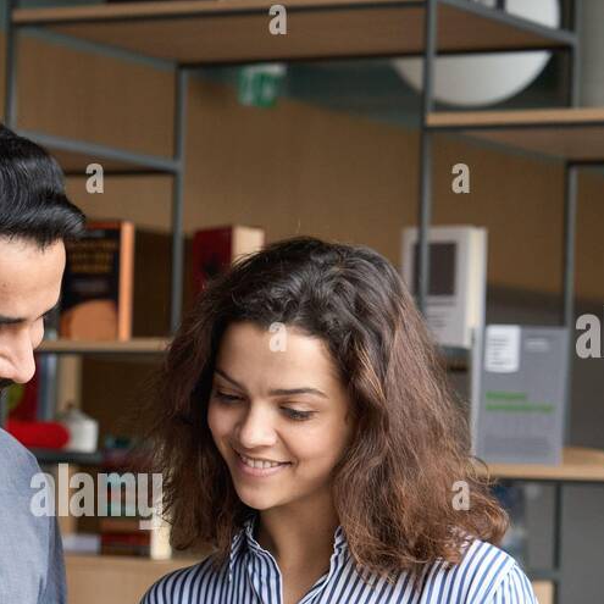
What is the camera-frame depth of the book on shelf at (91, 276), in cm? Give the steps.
Edges: (98, 221), (94, 346)
Physical size parallel to the image plane: about 27.1 cm
Size in the image = sqrt((98 - 94)^2 + (346 - 221)^2) = 125 px
Focal length: about 1910 px
Distance from the camera = focal length * physical size / size in the image = 1910 * 27.1 / 125 = 414.1 cm
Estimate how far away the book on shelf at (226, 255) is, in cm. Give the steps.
Edges: (191, 280), (263, 231)
Physical size parallel to the image plane: about 18.6 cm
Size in the image = sqrt((263 - 191)^2 + (280 - 231)^2) = 87 px
Distance from the camera = focal length * physical size / size in the image = 1910 * 18.6 / 87 = 408.3 cm
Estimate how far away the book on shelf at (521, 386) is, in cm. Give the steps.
Edges: (525, 326), (519, 465)
Physical size parallel to the image plane: about 26.7 cm
Size in the image = sqrt((525 - 519)^2 + (465 - 326)^2) = 139 px
Distance from the camera = focal length * physical size / size in the image = 1910 * 26.7 / 139 = 366.9 cm
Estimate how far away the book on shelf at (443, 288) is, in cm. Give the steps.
Edges: (446, 225), (445, 350)
Physical size parallel to the image plane: about 24.5 cm
Size in the image = sqrt((446 - 445)^2 + (350 - 225)^2) = 125 px
Distance from the camera = focal length * physical size / size in the image = 1910 * 24.5 / 125 = 374.4 cm
